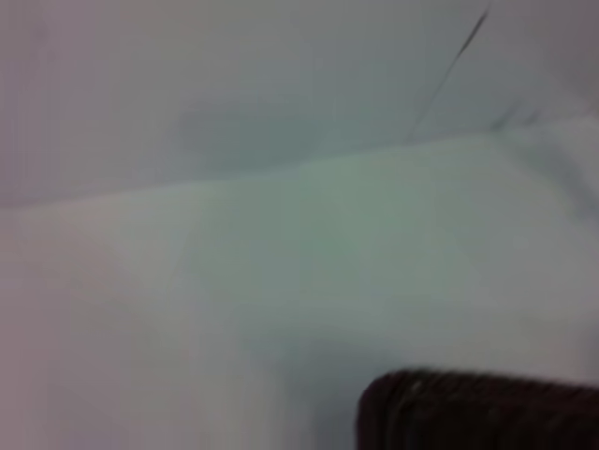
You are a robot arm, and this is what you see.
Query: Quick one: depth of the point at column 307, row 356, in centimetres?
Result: 36.8 cm from the camera.
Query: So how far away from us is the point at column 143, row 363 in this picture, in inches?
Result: Approximately 13.0 in.
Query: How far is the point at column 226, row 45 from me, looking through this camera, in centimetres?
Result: The camera is 35.0 cm from the point at column 226, row 45.
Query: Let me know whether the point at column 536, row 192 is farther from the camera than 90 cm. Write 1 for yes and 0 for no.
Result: 0
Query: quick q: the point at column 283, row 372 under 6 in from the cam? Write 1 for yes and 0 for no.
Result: 0
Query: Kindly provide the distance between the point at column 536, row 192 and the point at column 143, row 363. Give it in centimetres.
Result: Straight line: 44.0 cm.
